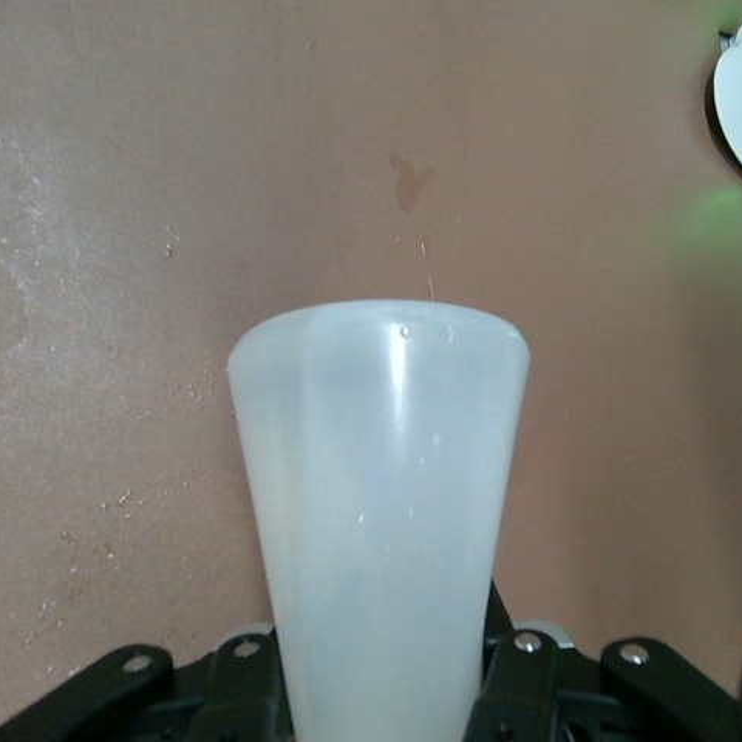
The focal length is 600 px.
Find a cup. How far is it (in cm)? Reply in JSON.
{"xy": [379, 408], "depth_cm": 11.6}
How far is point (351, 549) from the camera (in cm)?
11.5
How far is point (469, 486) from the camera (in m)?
0.12
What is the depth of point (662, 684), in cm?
10.1
